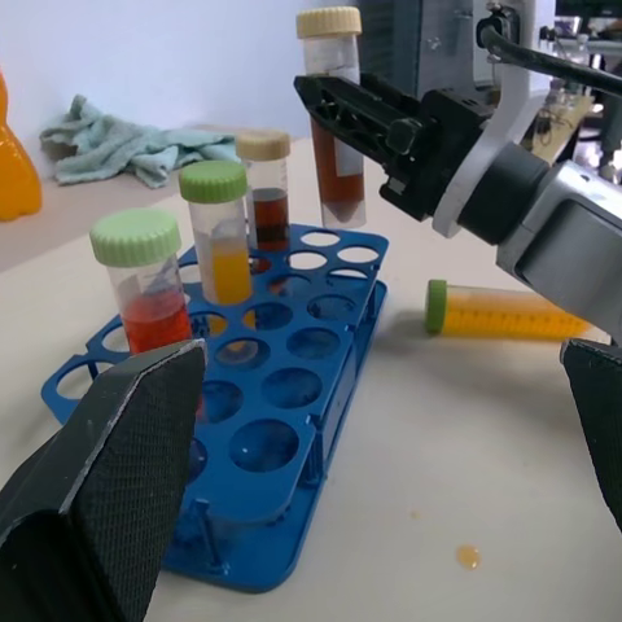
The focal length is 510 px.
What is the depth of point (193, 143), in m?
0.66
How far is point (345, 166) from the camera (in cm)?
31.0
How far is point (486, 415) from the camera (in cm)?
27.6
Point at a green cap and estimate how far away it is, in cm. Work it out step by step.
Location: (131, 239)
Opposite edges: (93, 246), (178, 229)
Span in the image = sqrt((178 - 93)**2 + (246 - 229)**2) = 87 px
Physical span ~ 3.2 cm
Depth = focal length * physical span / span in the image = 510 * 3.2 / 87 = 18.8 cm
